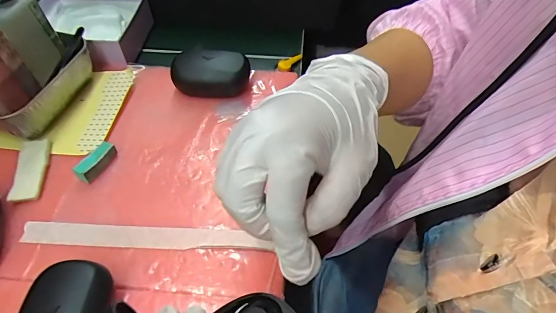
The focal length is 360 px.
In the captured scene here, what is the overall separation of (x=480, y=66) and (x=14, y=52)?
0.39 metres

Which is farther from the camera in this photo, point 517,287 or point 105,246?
point 105,246

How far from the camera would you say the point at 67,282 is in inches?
9.81

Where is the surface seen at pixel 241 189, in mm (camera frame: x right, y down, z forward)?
(-19, 17, 189)

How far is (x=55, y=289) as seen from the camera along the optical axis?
0.25 m

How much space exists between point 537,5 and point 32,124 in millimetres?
418

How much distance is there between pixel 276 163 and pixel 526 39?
0.18 meters

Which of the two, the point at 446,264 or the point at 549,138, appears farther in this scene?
the point at 446,264

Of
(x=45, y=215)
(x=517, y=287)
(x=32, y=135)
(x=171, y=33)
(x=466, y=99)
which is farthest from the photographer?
(x=171, y=33)

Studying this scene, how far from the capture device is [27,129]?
0.35 m

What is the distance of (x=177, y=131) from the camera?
38.0 cm

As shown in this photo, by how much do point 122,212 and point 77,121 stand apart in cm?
12.9

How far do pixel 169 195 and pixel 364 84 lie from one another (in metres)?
0.20

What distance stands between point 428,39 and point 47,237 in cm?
36.3

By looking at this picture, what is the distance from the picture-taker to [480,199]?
205 millimetres

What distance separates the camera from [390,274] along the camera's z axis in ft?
0.88

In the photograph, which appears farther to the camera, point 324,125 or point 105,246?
point 105,246

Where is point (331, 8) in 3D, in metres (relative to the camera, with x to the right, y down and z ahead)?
(0.074, -0.203, 0.499)

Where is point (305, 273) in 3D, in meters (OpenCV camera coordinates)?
(0.015, 0.064, 0.198)

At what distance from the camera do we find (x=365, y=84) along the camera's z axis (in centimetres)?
22.3

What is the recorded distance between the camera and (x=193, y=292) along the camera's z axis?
0.923 ft

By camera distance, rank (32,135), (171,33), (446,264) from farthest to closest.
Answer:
(171,33)
(32,135)
(446,264)

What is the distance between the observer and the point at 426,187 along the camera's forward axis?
0.24 meters
